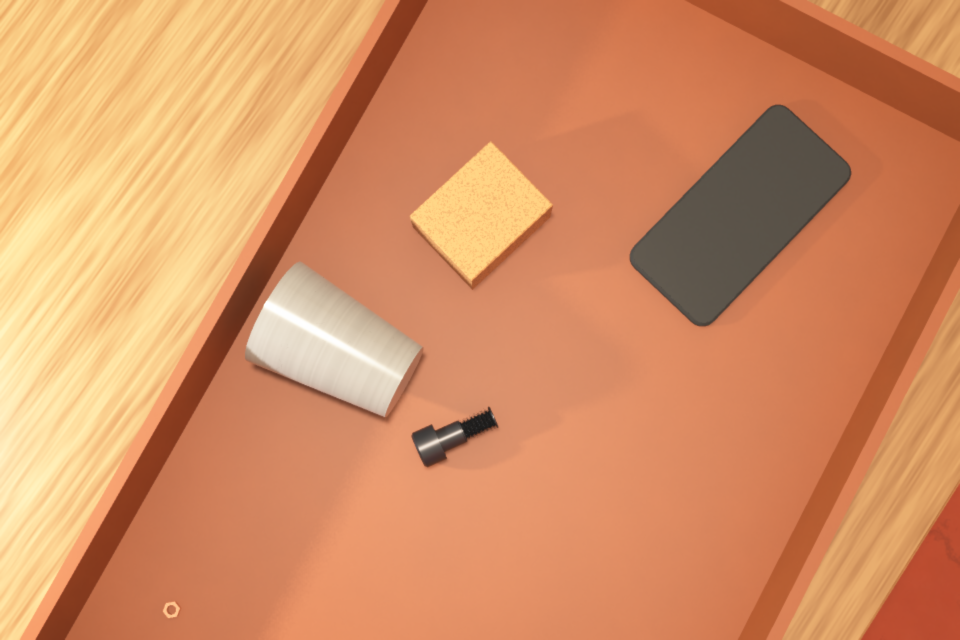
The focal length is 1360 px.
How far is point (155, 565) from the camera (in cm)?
89.2
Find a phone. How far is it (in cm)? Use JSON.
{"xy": [740, 215], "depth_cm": 91.0}
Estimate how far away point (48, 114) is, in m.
0.934
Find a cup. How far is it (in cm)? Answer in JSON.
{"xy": [332, 342], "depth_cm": 84.2}
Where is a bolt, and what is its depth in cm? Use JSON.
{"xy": [449, 436], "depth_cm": 88.1}
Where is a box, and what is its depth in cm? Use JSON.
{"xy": [481, 215], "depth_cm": 87.8}
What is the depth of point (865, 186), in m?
0.920
